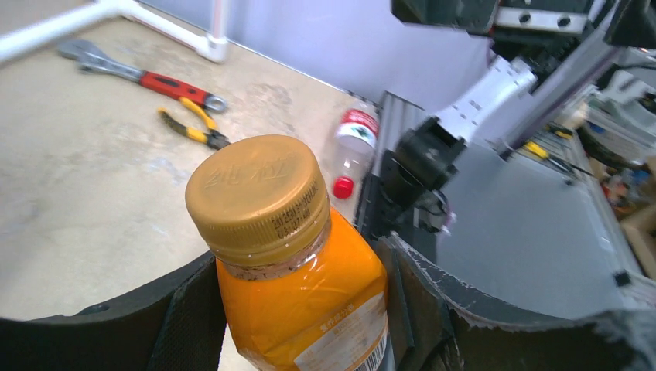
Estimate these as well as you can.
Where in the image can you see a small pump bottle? I can't spot any small pump bottle.
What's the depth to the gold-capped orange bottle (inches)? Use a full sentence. The gold-capped orange bottle appears at a camera distance of 4.2 in.
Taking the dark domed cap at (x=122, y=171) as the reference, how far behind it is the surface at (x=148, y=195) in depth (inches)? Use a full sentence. I can't answer that: there isn't a dark domed cap in the photo.
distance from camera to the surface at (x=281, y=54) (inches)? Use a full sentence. The estimated depth of the surface at (x=281, y=54) from the camera is 28.8 in.
